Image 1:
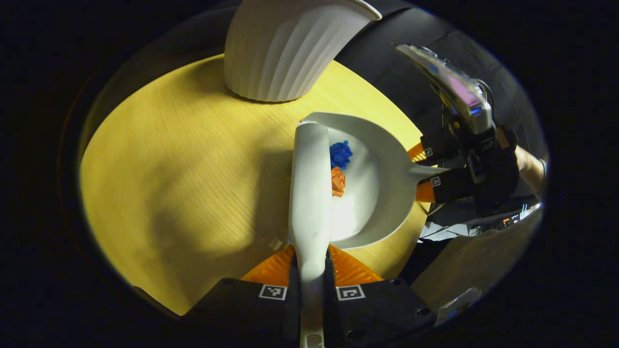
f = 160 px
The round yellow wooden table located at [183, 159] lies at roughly 0.145 metres from the camera.
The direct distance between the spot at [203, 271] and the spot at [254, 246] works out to 0.078 metres.
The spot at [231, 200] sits 0.156 metres from the camera.
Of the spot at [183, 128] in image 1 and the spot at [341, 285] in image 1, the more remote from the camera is the spot at [183, 128] in image 1.
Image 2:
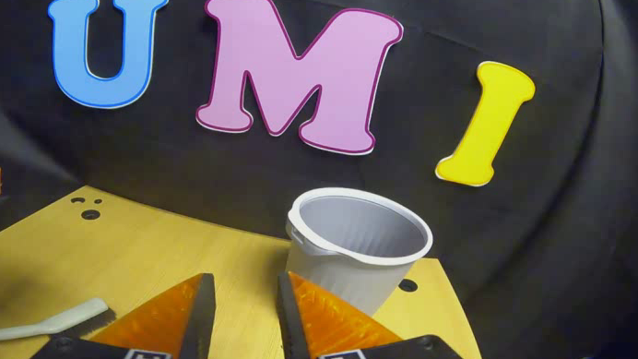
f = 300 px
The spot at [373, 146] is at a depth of 0.580 metres.
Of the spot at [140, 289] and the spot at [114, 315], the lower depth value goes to the spot at [114, 315].
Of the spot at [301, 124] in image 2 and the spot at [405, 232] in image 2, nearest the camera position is the spot at [405, 232] in image 2.
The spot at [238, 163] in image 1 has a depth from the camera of 0.172 metres.
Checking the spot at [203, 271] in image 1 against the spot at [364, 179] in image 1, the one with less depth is the spot at [203, 271] in image 1.
